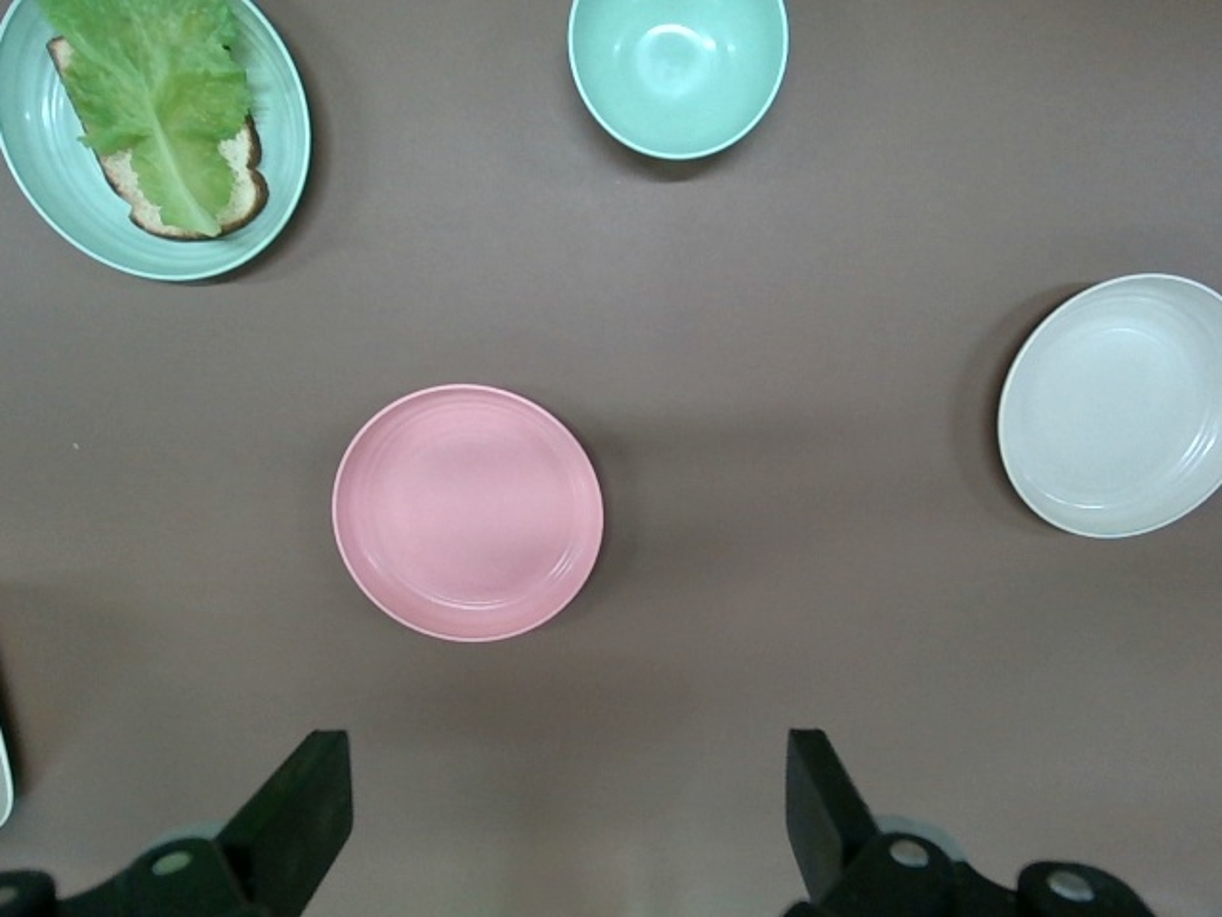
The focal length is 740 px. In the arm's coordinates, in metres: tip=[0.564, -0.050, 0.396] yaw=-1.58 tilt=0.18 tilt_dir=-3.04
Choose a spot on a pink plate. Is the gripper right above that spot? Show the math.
Pink plate: pixel (468, 501)
Going straight down, the gripper lands at: (591, 410)
Gap right in the image ≈ -0.094 m
Gap up in the image ≈ -0.067 m
Image right, in the arm's axes = (cos(yaw), sin(yaw)) = (cos(-1.58), sin(-1.58)) = (-0.009, -1.000)
Image up, in the arm's axes = (-sin(yaw), cos(yaw)) = (1.000, -0.009)
Move = gap right × image right + gap up × image up = -0.094 × (-0.009, -1.000) + (-0.067) × (1.000, -0.009) = (-0.066, 0.095) m
New position = tip + move = (0.564, -0.050) + (-0.066, 0.095) = (0.498, 0.045) m
Distance to move = √((-0.066)² + 0.095²) = 0.116 m
Lined up (within 0.02 m)? 0.116 ≥ 0.02, so no
